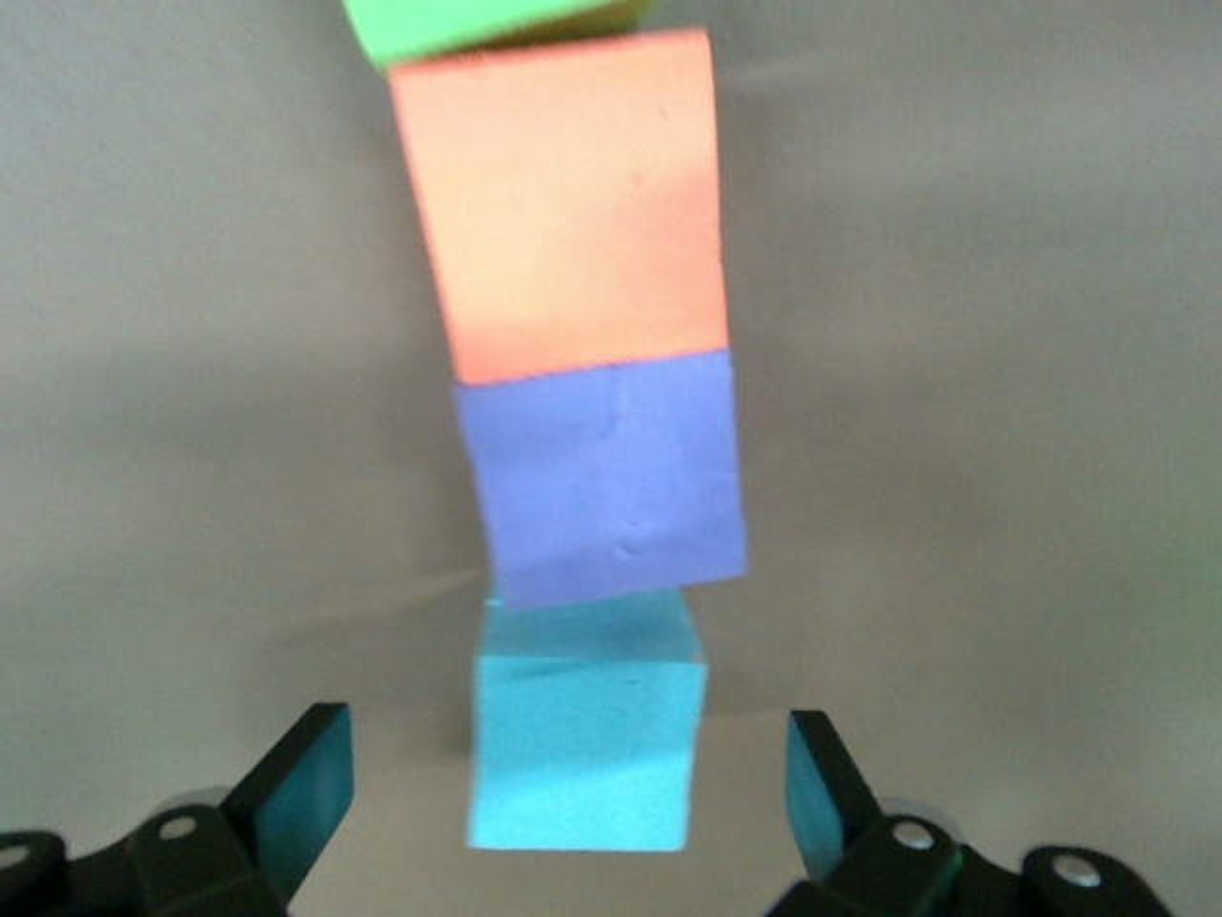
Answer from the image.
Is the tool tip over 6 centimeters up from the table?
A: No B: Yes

B: Yes

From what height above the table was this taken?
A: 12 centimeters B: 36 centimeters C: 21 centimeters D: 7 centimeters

C: 21 centimeters

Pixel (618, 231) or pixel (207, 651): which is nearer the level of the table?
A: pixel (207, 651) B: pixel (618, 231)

A: pixel (207, 651)

